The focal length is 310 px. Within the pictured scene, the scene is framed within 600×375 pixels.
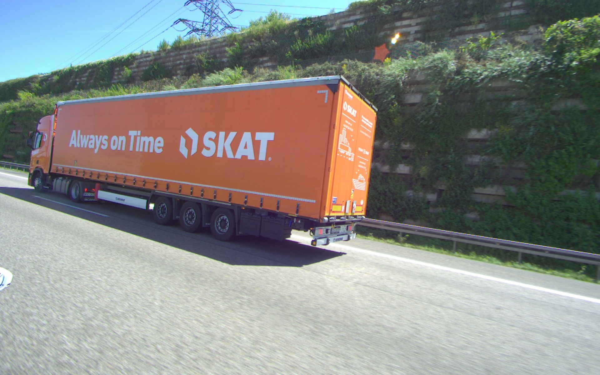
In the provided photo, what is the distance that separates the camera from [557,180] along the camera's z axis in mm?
12414

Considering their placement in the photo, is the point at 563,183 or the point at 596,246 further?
the point at 563,183

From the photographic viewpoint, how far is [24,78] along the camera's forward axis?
61788 millimetres

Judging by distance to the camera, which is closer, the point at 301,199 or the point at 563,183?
the point at 301,199

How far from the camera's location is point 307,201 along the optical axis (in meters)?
6.76

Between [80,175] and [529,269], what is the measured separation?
16.5 m

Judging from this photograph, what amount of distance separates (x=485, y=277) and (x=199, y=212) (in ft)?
26.1

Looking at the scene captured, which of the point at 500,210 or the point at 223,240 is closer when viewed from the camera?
the point at 223,240

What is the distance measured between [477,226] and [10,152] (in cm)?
5864

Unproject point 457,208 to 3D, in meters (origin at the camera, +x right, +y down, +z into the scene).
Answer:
(7.12, 0.56, 14.04)

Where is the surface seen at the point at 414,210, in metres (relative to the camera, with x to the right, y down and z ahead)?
(5.45, 0.68, 14.82)

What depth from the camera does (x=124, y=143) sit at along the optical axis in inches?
421

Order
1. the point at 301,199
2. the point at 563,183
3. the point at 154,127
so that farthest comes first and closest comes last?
the point at 563,183 → the point at 154,127 → the point at 301,199

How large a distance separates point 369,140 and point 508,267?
23.0 ft

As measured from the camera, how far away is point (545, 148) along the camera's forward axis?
13056 mm

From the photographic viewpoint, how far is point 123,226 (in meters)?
8.60

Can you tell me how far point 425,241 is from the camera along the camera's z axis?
13.6m

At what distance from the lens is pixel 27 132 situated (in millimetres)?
42288

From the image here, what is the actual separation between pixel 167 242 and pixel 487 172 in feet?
42.7

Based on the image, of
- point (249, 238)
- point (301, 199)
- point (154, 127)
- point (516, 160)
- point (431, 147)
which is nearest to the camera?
point (301, 199)

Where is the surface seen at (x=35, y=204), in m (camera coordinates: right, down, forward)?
(-9.07, 0.30, 10.52)

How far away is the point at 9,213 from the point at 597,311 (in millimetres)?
13921

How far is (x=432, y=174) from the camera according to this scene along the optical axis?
1485 centimetres
